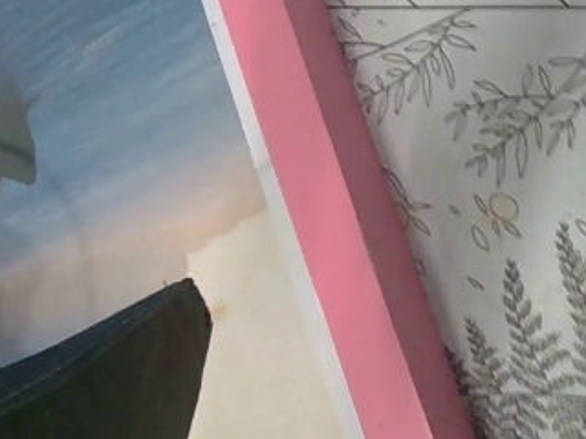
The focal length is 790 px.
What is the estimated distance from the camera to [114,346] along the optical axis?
114mm

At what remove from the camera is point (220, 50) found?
0.234 m

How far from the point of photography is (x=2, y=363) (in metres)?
0.327

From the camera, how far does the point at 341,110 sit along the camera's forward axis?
0.215 meters

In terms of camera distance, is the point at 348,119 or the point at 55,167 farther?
the point at 55,167

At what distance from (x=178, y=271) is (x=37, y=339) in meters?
0.083

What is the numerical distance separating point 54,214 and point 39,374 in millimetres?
199

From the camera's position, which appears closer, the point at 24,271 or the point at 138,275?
the point at 138,275

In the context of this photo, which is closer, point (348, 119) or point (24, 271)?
point (348, 119)

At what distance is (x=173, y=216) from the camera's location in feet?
0.850

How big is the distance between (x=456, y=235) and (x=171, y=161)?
0.323 ft

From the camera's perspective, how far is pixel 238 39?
22.4cm

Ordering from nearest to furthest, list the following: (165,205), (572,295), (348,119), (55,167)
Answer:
1. (572,295)
2. (348,119)
3. (165,205)
4. (55,167)

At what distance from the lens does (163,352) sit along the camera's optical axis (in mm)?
132

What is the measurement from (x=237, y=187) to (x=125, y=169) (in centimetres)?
4.8

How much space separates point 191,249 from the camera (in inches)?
10.07

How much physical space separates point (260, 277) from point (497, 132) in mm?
85

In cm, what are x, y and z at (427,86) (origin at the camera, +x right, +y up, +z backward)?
(3.5, 3.5, -20.3)

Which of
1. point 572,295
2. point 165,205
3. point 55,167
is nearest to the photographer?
point 572,295

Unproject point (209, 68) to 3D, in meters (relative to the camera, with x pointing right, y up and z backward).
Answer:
(-0.024, 0.045, -0.243)

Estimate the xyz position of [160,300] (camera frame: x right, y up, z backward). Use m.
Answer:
(-0.021, -0.013, -0.135)

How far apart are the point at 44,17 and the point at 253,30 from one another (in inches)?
3.95

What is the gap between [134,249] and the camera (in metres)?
0.273
